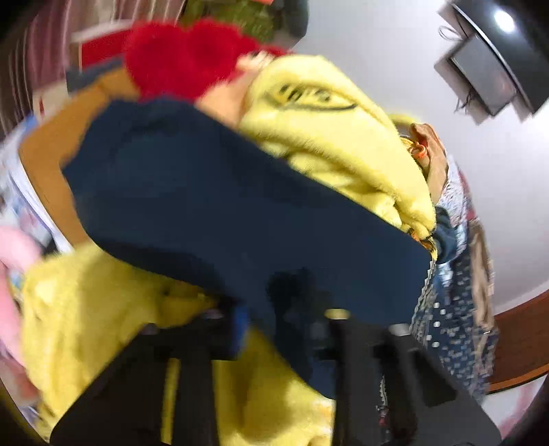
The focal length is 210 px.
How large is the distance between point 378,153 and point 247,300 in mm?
140

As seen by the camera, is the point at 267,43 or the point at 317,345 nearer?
the point at 317,345

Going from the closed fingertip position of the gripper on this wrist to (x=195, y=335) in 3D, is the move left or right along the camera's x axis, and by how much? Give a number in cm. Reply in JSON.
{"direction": "left", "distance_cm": 2.9}

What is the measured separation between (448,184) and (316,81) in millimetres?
320

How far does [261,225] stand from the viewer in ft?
0.37

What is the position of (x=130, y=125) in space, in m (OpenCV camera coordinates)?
(-0.089, -0.060, 0.098)

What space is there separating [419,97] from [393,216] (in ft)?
3.80

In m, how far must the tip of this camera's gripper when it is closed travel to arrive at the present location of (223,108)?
0.12

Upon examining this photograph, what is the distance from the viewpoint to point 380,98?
925mm

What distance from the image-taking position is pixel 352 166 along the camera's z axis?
0.14 m

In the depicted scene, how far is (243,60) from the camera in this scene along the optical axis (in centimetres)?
15.3

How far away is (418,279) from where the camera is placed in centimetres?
13.7

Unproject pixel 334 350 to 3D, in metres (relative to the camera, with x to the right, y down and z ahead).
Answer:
(0.023, 0.048, 0.066)

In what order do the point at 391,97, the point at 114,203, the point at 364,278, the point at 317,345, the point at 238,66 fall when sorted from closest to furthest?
the point at 317,345 < the point at 114,203 < the point at 364,278 < the point at 238,66 < the point at 391,97

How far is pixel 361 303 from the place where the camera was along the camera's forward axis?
121mm

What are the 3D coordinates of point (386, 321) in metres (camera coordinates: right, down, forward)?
(0.081, 0.071, 0.123)

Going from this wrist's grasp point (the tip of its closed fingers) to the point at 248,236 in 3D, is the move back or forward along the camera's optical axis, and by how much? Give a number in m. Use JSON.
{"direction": "back", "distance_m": 0.020}

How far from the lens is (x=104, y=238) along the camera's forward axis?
84 mm

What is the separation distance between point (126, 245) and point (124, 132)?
0.07 metres

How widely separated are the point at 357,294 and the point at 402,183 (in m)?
0.10

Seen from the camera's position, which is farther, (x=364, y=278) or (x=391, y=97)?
(x=391, y=97)

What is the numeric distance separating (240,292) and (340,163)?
0.10m

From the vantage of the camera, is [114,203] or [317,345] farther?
[114,203]

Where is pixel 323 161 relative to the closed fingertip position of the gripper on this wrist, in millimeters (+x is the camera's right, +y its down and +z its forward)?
(34, -76, 5)

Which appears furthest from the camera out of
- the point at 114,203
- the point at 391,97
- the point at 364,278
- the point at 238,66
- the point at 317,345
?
the point at 391,97

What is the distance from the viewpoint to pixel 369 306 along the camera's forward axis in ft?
0.40

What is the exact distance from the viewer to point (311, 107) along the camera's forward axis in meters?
0.13
